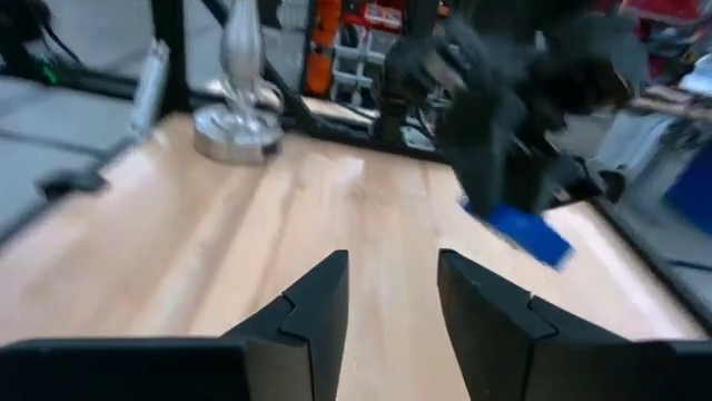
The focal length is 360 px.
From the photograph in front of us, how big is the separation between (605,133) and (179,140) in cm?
376.9

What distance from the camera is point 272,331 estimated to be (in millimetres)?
59

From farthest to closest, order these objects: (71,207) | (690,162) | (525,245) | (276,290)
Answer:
(690,162) → (71,207) → (276,290) → (525,245)

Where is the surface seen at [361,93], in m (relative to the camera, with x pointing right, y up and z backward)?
(0.021, 0.648, -2.143)

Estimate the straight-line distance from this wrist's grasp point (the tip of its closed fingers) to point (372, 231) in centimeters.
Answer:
32.2

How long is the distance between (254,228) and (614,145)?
3.49 m

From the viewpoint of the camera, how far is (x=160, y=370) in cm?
3.5

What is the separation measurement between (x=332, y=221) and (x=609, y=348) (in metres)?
0.39

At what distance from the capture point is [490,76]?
0.22 m

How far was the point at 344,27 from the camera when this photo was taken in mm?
2068

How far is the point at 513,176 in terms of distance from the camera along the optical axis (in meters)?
0.25

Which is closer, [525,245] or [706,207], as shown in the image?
[525,245]

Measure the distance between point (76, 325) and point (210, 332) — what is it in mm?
98

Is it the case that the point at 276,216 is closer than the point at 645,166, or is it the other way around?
the point at 276,216

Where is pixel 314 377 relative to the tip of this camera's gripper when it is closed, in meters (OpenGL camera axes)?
(-0.018, -0.011, 0.048)

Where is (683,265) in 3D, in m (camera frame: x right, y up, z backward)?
(1.892, -0.371, -2.059)

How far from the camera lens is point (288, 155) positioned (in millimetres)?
538

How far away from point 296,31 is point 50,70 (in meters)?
2.02

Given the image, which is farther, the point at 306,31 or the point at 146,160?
the point at 306,31

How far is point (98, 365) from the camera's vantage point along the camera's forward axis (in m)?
0.04

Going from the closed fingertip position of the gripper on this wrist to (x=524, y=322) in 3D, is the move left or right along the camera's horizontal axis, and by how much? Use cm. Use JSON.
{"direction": "right", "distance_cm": 1.8}

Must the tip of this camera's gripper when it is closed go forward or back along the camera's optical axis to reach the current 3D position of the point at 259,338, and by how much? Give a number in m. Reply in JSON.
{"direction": "back", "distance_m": 0.053}

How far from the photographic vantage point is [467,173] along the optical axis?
0.744 feet

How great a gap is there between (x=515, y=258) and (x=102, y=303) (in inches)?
16.95

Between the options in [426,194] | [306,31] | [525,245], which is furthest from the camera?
[306,31]

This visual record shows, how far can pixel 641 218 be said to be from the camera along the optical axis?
2420mm

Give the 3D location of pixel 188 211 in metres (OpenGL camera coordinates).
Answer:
(-0.187, -0.010, -0.396)
